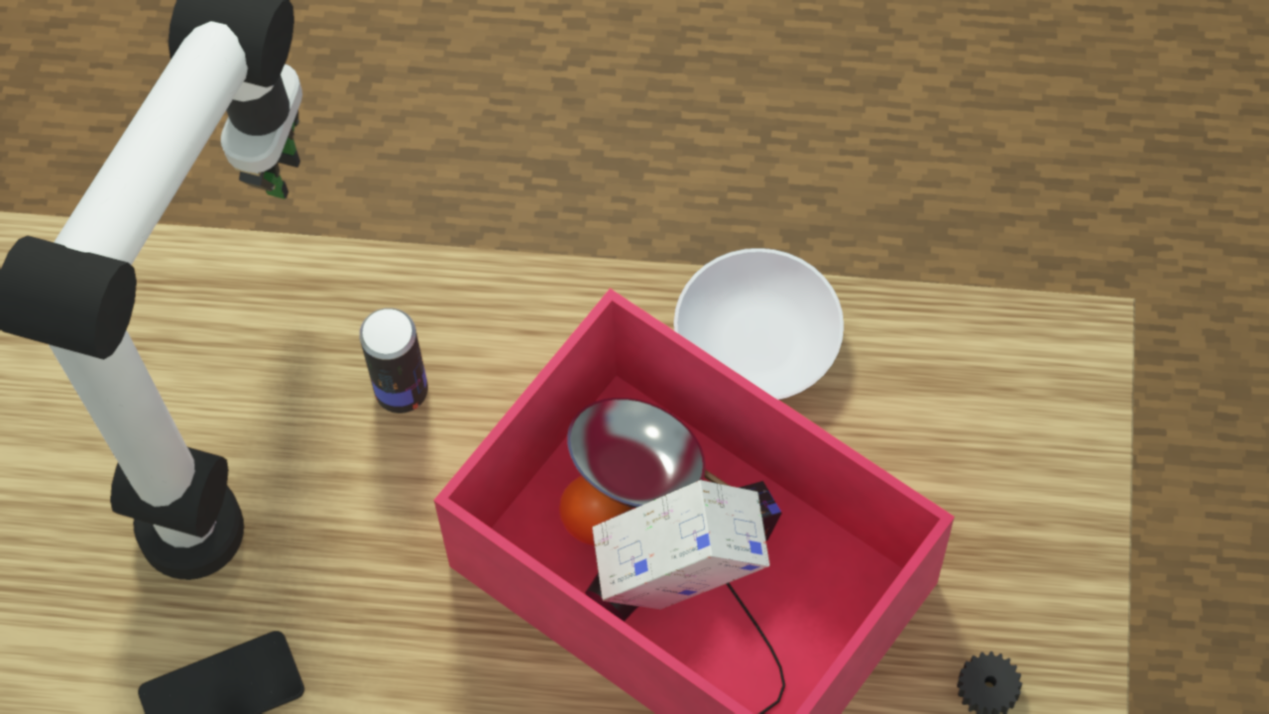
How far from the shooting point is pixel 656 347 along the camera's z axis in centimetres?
240.6

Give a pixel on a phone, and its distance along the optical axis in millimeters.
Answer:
(229,681), 2406 millimeters

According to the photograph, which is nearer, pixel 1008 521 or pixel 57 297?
pixel 57 297

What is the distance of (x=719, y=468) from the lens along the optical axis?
249.3cm

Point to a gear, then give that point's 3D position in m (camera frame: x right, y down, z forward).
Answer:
(991, 674), at (0.327, 0.291, 2.382)

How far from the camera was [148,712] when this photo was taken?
7.859 feet

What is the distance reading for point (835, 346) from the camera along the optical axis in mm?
2507

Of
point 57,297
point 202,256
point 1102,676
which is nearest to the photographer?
point 57,297

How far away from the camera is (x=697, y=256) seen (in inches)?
137.34

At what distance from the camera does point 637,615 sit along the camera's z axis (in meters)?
2.43

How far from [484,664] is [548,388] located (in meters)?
0.27

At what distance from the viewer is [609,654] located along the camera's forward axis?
7.653ft

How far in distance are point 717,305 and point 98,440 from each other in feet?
2.02

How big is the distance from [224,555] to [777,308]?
1.930 ft

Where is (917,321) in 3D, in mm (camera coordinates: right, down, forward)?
(278, -35, 2558)

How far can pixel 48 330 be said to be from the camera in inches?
77.30

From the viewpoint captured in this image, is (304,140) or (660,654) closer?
(660,654)

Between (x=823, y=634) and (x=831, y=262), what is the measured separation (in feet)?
3.71

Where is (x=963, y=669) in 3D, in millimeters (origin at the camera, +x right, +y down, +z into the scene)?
(301, 287, 2385)
